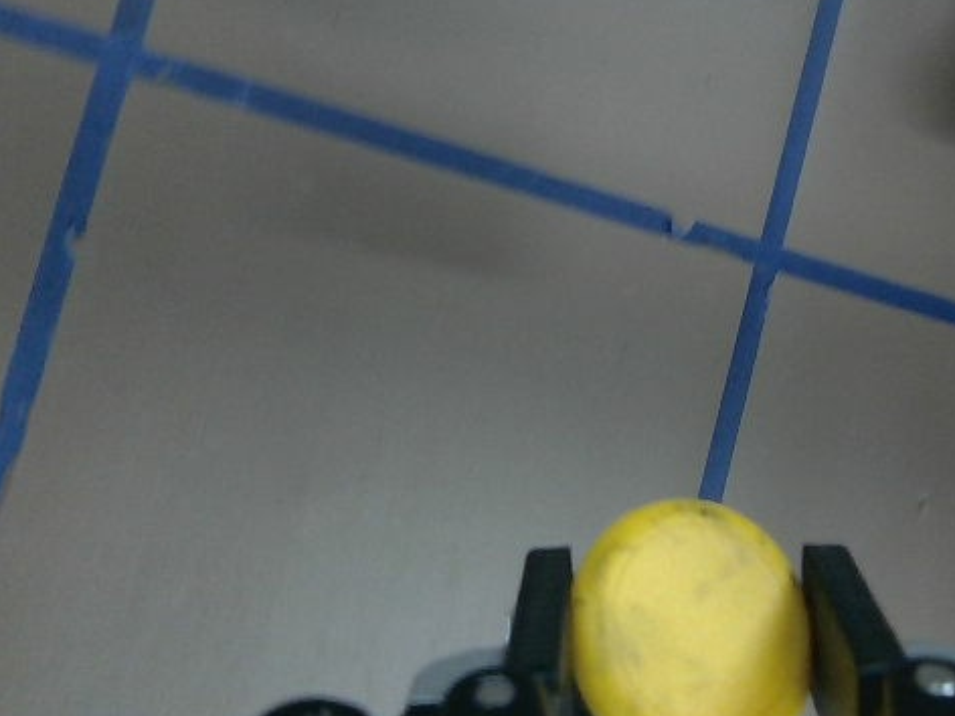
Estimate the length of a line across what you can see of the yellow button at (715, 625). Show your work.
True span ≈ 3.5 cm
Endpoints: (573, 625), (806, 625)
Span in pixels = 806 - 573 = 233 px
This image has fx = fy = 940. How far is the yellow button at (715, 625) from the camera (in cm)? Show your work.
Depth = focal length * true span / span in pixels = 940 * 3.5 / 233 = 14.1 cm
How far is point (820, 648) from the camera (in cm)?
14.4
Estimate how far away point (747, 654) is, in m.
0.133
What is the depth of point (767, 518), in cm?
37.5
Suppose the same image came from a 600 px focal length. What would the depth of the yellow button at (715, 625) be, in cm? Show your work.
Depth = focal length * true span / span in pixels = 600 * 3.5 / 233 = 9.0 cm
